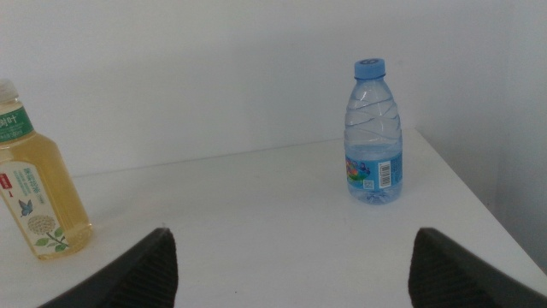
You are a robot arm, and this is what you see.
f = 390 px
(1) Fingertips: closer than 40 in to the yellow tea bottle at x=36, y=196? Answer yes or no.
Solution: Yes.
